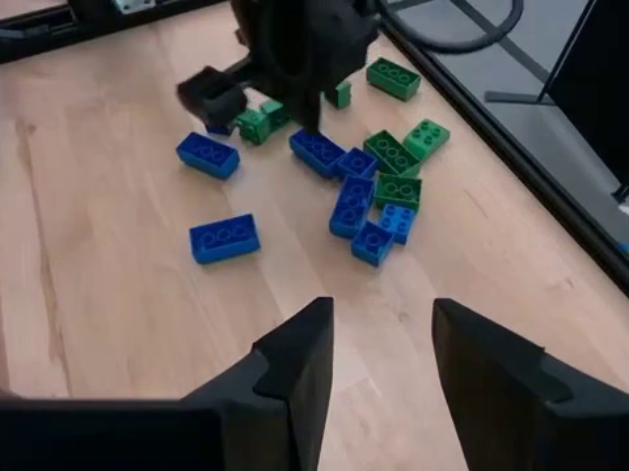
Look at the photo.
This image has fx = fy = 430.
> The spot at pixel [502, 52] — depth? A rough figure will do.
Estimated at 192 centimeters.
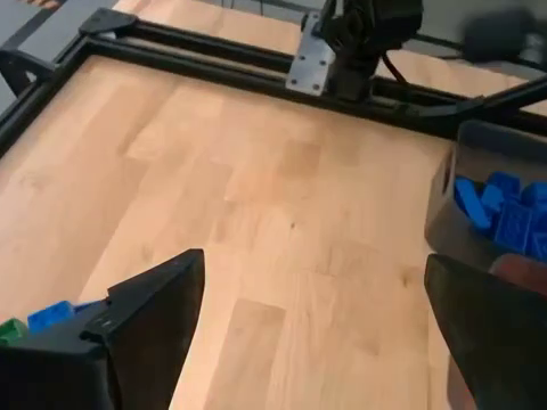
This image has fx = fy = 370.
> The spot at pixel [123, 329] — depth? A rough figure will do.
Estimated at 6 centimeters.
